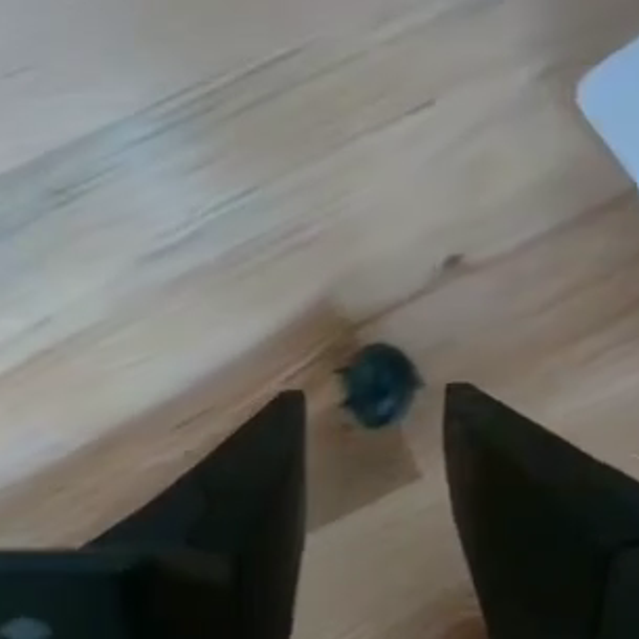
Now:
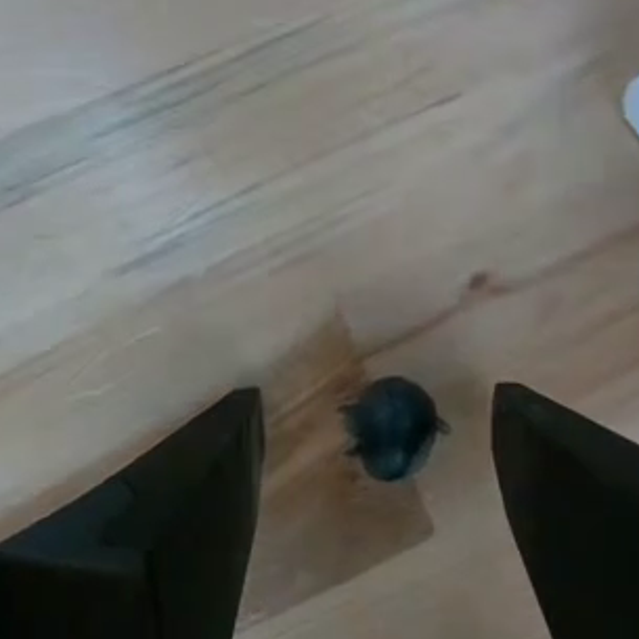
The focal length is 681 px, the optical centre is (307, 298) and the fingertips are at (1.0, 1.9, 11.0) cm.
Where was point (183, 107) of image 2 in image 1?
[197, 121]
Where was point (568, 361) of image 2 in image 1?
[533, 327]
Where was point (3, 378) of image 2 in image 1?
[53, 350]
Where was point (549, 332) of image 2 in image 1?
[517, 302]
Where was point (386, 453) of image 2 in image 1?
[373, 406]
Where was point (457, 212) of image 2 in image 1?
[433, 202]
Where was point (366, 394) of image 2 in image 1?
[356, 358]
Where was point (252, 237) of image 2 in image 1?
[256, 230]
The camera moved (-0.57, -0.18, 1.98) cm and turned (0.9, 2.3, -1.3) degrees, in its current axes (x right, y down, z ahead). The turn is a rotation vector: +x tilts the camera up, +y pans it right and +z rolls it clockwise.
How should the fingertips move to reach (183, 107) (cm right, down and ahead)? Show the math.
In image 1: (197, 121)
Lens distortion: small
With the camera's turn undone = (197, 121) rotated by (-0.9, -2.3, 1.3) degrees = (173, 128)
Shift in y = 128 - 107 = 21 px
Pixels from centre = 128 - 298 = -170 px
Depth = (focal length * move down - pixels from centre * move ahead) / shift = (681 * (-0.18) - (-170) * 1.98) / 21 = (-122.58 - (-336.6)) / 21 = 214.02 / 21 = 10.2 cm
Right of the camera = (x - centre x) * depth / focal length = (183 - 307) * 10.2 / 681 = -1.9 cm
Down from the camera = (y - centre y) * depth / focal length = (107 - 298) * 10.2 / 681 = -2.9 cm
From the fingertips = (right, down, depth) - fingertips = (-1.9, -2.9, 10.2) - (1.0, 1.9, 11.0) = (-2.9, -4.8, -0.8) cm
Between the fingers? no
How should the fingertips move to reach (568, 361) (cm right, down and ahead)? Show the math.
In image 1: (533, 327)
Lens distortion: small
With the camera's turn undone = (533, 327) rotated by (-0.9, -2.3, 1.3) degrees = (502, 342)
Shift in x = 502 - 568 = -66 px
Pixels from centre = 502 - 307 = 195 px
Depth = (focal length * move right - pixels from centre * move ahead) / shift = (681 * (-0.57) - 195 * 1.98) / (-66) = (-388.17 - 386.1) / (-66) = -774.27 / (-66) = 11.7 cm
Right of the camera = (x - centre x) * depth / focal length = (568 - 307) * 11.7 / 681 = 4.5 cm
Down from the camera = (y - centre y) * depth / focal length = (361 - 298) * 11.7 / 681 = 1.1 cm
From the fingertips = (right, down, depth) - fingertips = (4.5, 1.1, 11.7) - (1.0, 1.9, 11.0) = (3.5, -0.8, 0.7) cm
Between the fingers? maybe
